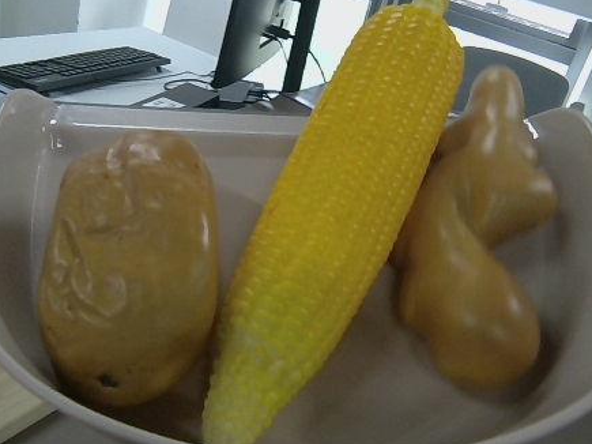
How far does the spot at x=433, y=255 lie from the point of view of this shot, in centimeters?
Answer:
19.8 cm.
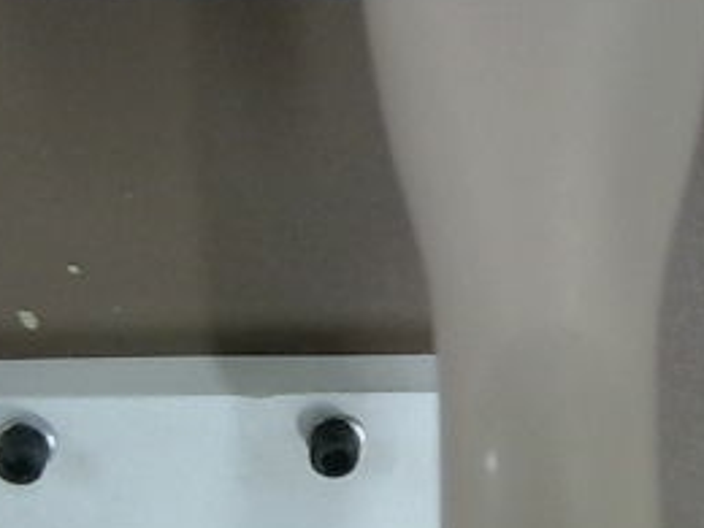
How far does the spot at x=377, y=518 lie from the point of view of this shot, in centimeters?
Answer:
25.5 cm.
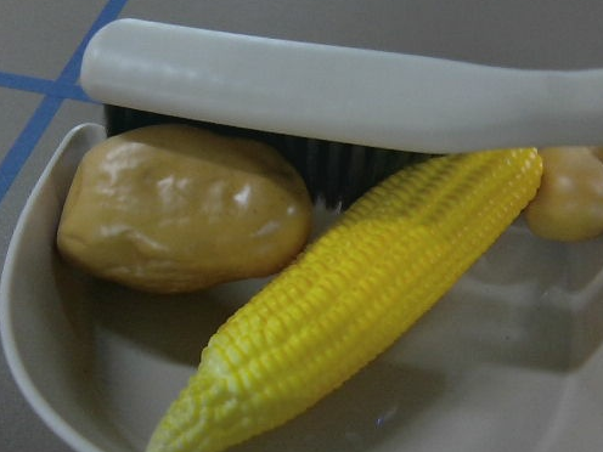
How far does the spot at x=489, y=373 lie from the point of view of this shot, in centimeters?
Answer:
21.8 cm.
